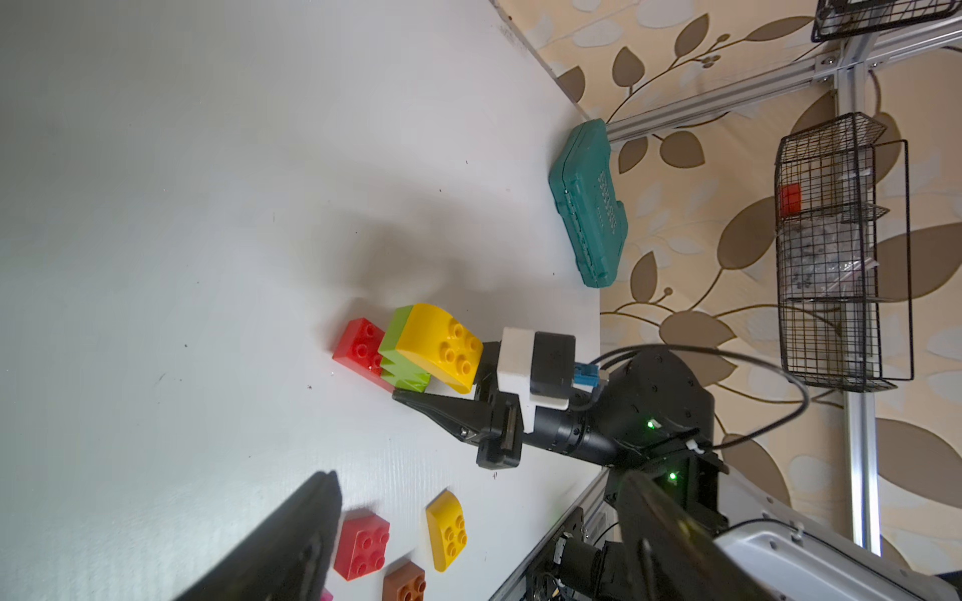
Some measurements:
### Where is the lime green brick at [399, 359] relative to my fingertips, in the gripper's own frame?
2.2 inches to the left, then 2.1 inches down, then 5.2 inches forward

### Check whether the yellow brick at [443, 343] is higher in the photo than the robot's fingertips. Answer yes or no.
Yes

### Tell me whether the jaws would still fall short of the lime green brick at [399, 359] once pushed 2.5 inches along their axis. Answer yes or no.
Yes

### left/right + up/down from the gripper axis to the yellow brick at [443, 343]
1.0 inches to the left, then 1.6 inches down

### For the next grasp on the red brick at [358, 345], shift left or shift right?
Left

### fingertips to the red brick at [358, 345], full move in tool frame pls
3.6 inches to the left, then 2.2 inches down, then 5.9 inches forward

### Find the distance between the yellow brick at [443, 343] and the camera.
9.0 inches

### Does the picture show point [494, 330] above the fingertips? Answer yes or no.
Yes

